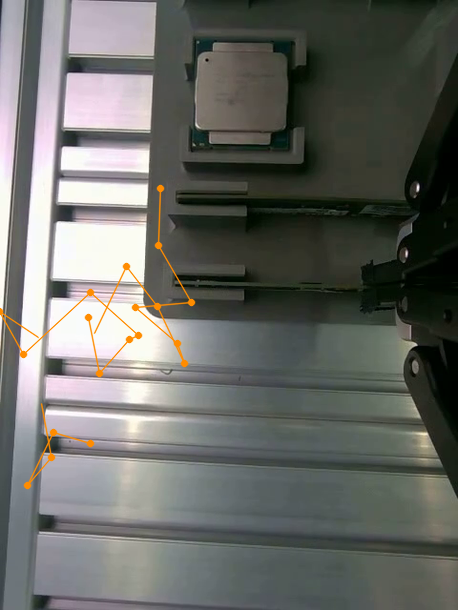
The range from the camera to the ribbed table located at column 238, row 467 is 18.7 centimeters.
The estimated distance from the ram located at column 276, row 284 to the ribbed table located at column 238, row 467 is 9.4 centimeters.
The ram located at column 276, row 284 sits 16.6 centimeters from the camera.
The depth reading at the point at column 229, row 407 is 18.9 centimeters.
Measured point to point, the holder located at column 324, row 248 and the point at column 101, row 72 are 15.1 centimeters apart.
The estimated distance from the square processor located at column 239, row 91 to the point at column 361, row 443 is 17.9 centimeters.
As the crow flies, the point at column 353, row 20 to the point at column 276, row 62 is 5.2 centimeters.
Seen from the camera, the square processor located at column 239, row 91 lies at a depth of 17.3 centimeters.
